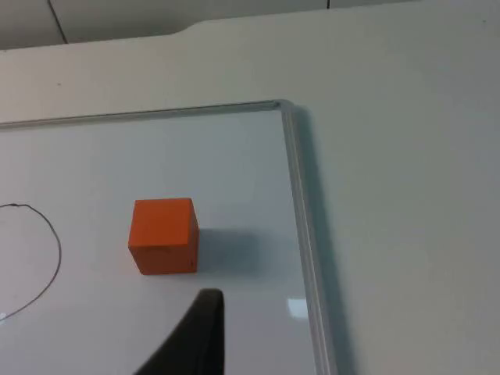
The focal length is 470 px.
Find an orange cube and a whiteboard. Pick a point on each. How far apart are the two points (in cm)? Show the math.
Orange cube: pixel (164, 237), depth ≈ 39.5 cm
Whiteboard: pixel (105, 316), depth ≈ 41.0 cm
Gap in the image plane ≈ 8.6 cm
Depth gap = 41.0 - 39.5 = 1.5 cm
Straight-line distance = √(gap in the image plane² + depth gap²) = √(8.6² + 1.5²) = 8.7 cm
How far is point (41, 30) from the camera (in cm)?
74.4
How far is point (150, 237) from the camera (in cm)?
39.6
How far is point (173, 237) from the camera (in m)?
0.39
